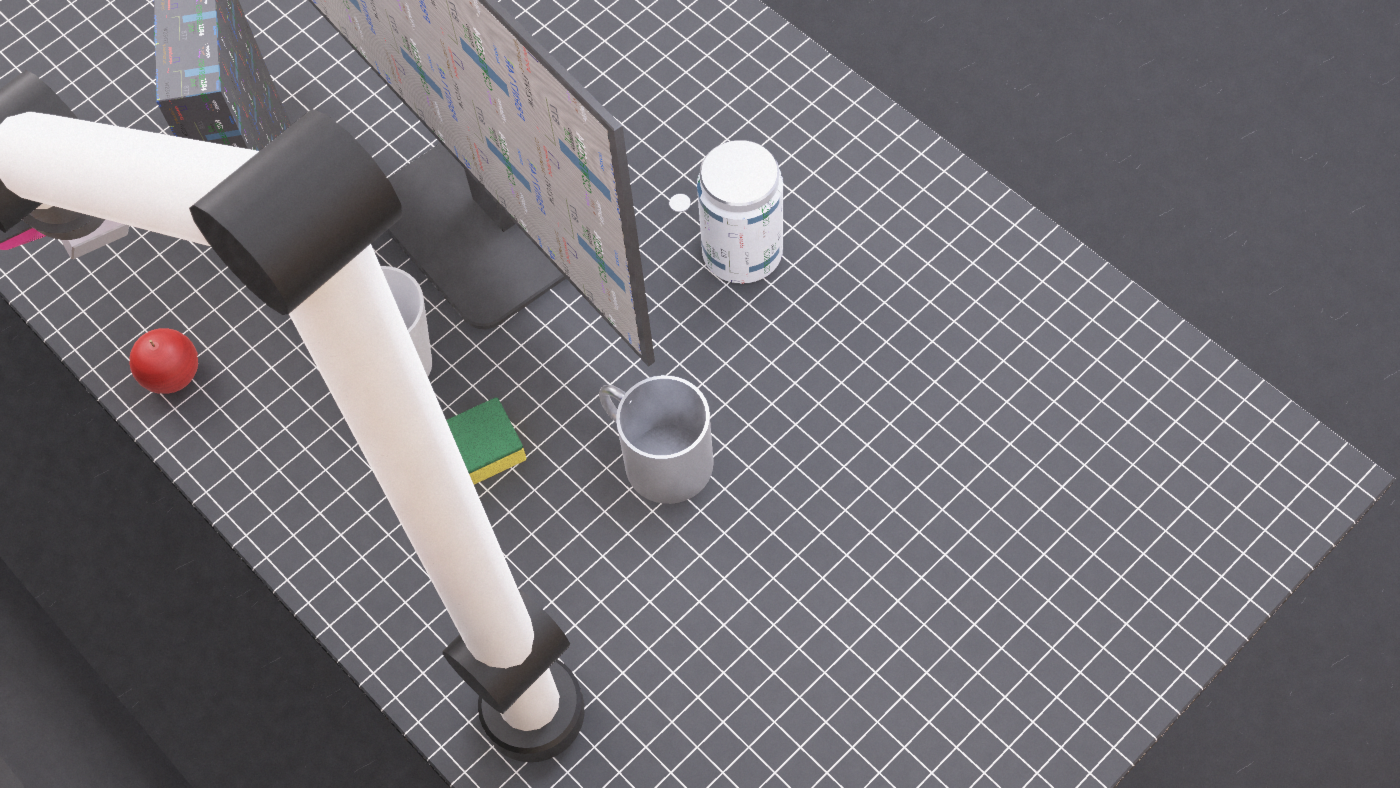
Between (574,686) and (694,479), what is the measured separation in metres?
0.224

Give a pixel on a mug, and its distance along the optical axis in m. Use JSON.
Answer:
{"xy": [663, 431], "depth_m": 1.623}

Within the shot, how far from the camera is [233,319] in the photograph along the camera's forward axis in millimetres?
1708

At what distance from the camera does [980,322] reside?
1669 mm

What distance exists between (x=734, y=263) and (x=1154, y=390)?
16.76 inches

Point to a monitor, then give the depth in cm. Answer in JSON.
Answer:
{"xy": [508, 161], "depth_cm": 151.6}

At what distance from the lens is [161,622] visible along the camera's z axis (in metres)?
2.356

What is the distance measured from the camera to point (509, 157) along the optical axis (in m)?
1.505

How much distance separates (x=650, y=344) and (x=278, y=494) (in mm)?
397

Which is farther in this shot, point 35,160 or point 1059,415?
point 1059,415

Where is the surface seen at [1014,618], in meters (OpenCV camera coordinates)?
(0.285, 0.203, 1.523)

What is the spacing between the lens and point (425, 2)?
1427mm

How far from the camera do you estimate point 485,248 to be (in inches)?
67.85

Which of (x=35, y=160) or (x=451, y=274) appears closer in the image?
(x=35, y=160)

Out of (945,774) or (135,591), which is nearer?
(945,774)

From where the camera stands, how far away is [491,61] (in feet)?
4.512

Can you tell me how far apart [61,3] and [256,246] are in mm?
1298

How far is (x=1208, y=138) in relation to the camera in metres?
2.664

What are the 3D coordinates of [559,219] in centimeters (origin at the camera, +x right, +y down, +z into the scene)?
(-12.5, -15.5, 149.4)
